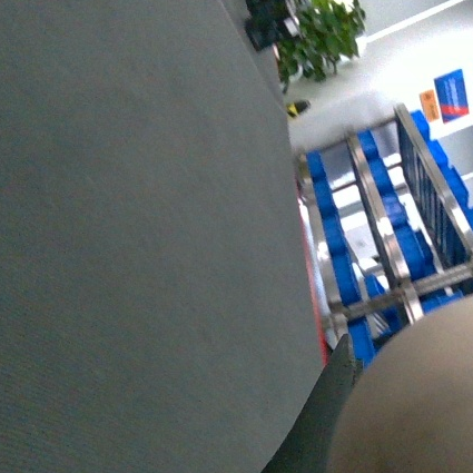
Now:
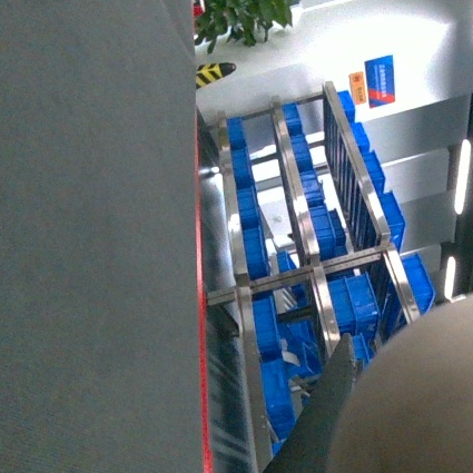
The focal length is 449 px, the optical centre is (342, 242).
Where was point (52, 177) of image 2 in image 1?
[207, 245]
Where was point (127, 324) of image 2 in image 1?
[272, 368]
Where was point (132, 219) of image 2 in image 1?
[263, 270]
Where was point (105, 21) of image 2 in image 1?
[221, 97]
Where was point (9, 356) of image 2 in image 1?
[203, 406]
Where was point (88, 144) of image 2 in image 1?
[225, 209]
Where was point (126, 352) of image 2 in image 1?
[275, 393]
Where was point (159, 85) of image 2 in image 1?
[264, 141]
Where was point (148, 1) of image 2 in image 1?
[246, 68]
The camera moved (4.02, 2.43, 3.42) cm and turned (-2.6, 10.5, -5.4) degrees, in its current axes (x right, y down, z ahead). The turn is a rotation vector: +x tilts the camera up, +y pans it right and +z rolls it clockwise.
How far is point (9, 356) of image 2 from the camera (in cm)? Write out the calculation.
Match in image 1: (203, 406)
Lens distortion: small
Without the rotation = (203, 406) rotated by (2.6, -10.5, 5.4) degrees = (94, 377)
Parallax in x = 94 - 9 = 85 px
Pixels from centre = 94 - 342 = -248 px
Depth = (focal length * move right - pixels from centre * move ahead) / parallax = (449 * 4.02 - (-248) * 3.42) / 85 = (1804.98 - (-848.16)) / 85 = 2653.14 / 85 = 31.2 cm
